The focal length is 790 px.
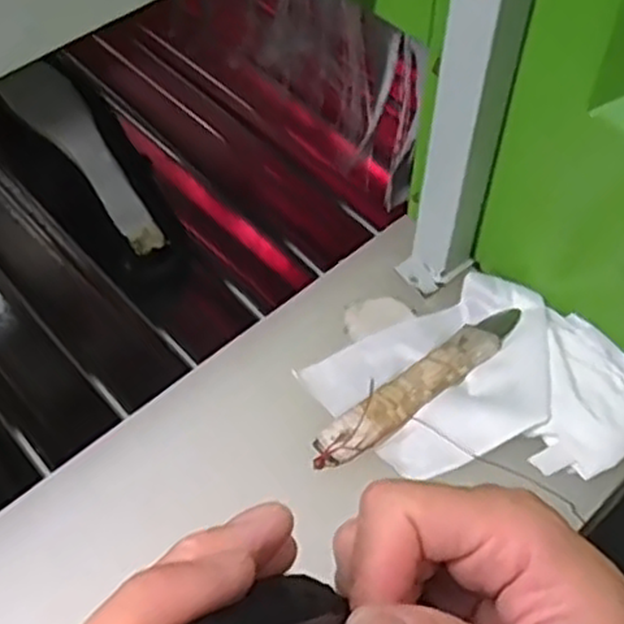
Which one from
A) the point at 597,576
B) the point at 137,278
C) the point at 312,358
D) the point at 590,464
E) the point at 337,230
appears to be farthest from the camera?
the point at 337,230

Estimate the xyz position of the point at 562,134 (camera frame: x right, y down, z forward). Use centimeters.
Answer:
(14.0, -10.0, 44.4)

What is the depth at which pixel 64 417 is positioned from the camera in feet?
2.576

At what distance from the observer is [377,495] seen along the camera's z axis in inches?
9.80

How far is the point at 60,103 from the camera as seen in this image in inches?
24.85

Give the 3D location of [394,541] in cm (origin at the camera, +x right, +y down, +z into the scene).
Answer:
(2.5, 7.0, 24.2)

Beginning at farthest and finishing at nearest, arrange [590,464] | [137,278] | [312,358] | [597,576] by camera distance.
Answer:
[137,278] → [312,358] → [590,464] → [597,576]

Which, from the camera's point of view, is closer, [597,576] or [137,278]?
[597,576]

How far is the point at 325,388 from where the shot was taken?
0.515m

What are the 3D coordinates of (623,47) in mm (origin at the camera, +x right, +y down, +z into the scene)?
(166, -141, 421)

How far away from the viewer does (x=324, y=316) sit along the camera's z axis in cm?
55.2

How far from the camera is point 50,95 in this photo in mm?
631

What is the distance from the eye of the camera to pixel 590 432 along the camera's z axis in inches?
18.68

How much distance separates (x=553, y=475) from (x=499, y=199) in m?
0.178

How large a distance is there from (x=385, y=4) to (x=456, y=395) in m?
0.246

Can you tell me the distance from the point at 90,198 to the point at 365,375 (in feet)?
0.892

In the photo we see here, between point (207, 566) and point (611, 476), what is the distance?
1.167 feet

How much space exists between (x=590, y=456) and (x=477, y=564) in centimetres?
24.6

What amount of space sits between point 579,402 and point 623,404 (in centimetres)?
2.6

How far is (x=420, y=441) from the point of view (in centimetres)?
48.9

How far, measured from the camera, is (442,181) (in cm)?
48.9

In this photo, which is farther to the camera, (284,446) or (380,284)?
(380,284)

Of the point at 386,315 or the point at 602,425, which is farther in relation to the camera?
the point at 386,315
